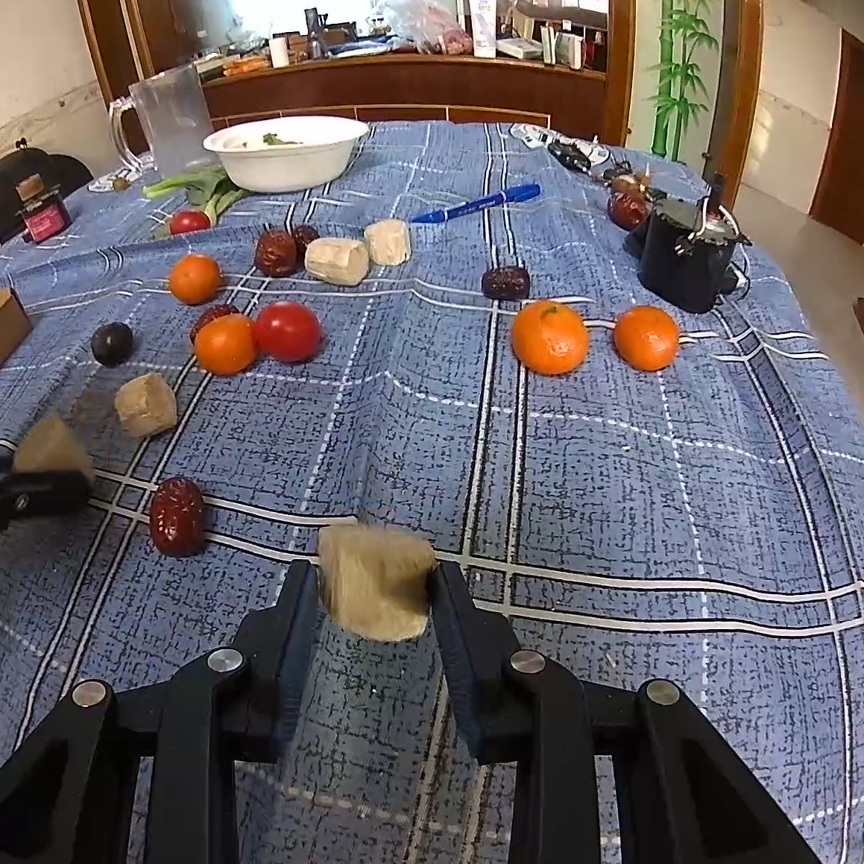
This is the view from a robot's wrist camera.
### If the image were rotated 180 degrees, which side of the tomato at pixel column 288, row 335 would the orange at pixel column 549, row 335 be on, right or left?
left

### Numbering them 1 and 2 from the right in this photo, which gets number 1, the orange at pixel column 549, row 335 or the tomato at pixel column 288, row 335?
the orange

